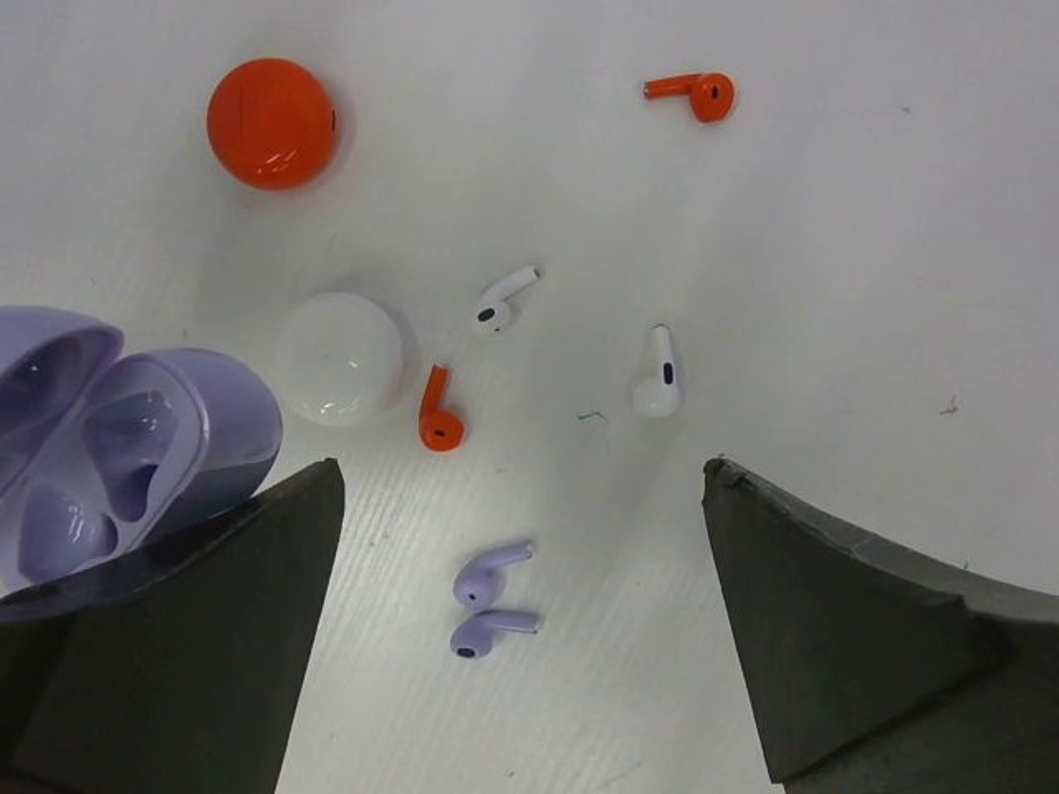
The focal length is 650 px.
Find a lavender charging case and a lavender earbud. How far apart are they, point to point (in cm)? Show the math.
Lavender charging case: pixel (134, 447), depth ≈ 9.7 cm
Lavender earbud: pixel (472, 637), depth ≈ 23.0 cm
Offset in the image plane ≈ 8.7 cm
Depth offset = 23.0 − 9.7 = 13.3 cm
Total distance = √(offset in the image plane² + depth offset²) = √(8.7² + 13.3²) = 15.9 cm
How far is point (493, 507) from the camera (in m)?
0.242
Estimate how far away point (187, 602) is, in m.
0.082
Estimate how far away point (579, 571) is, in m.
0.238
